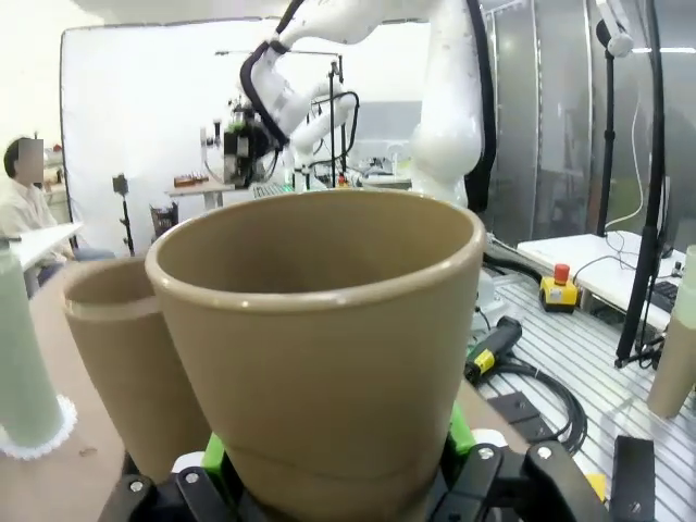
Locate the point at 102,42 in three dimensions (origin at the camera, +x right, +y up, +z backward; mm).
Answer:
(-1787, 1696, -2224)

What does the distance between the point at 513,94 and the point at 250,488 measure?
11.533 ft

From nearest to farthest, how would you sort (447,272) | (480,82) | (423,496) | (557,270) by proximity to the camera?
1. (447,272)
2. (423,496)
3. (480,82)
4. (557,270)

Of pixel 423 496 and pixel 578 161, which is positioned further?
pixel 578 161

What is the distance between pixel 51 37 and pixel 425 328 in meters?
4.221

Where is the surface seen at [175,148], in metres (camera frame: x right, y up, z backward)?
(-1.256, 0.917, -2.723)

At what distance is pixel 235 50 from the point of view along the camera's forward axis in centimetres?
269.8

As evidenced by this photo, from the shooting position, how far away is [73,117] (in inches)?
90.77

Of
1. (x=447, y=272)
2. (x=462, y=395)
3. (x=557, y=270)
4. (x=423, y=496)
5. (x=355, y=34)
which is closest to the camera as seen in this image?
(x=447, y=272)

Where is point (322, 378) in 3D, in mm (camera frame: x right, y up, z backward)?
(-3, -17, -61)

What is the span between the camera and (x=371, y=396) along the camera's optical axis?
0.064 meters

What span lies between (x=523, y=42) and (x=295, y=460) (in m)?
3.522

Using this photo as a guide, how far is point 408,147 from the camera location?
2.133 m

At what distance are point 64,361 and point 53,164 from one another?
3493 mm

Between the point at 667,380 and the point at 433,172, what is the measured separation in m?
0.504

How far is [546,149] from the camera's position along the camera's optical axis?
2.733 m

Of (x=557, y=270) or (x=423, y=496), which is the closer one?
(x=423, y=496)

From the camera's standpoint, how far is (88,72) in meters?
2.244

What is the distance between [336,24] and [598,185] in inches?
99.73

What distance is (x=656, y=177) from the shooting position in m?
0.367

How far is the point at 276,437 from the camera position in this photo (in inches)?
2.75

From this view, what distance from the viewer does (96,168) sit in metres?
2.497

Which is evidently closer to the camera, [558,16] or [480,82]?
[480,82]
